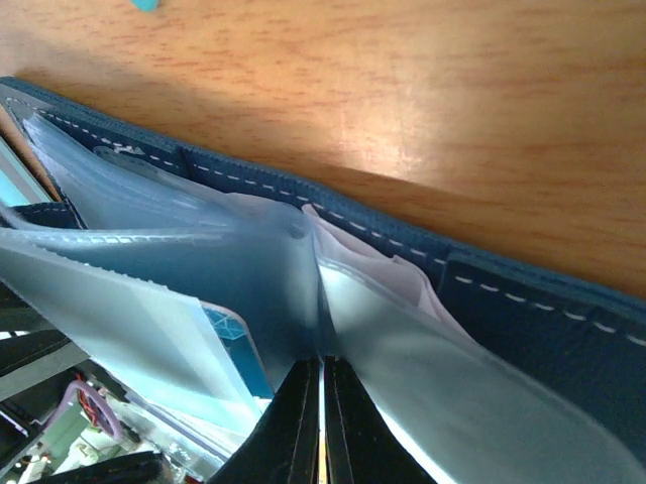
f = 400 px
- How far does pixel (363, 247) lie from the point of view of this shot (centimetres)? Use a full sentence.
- From the lens, pixel (363, 247) is about 5.6 centimetres away.
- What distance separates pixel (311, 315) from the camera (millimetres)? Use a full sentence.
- Pixel (311, 315) sits 70 millimetres from the camera.
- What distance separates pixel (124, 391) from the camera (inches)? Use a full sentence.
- The distance between the lens and pixel (124, 391) is 17.1 inches.
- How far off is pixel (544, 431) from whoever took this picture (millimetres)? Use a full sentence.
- Pixel (544, 431) appears at a camera distance of 56 millimetres.
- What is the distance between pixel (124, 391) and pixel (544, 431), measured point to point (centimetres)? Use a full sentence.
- The segment joining pixel (124, 391) and pixel (544, 431) has a length of 47.4 centimetres.
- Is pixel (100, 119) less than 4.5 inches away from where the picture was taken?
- Yes
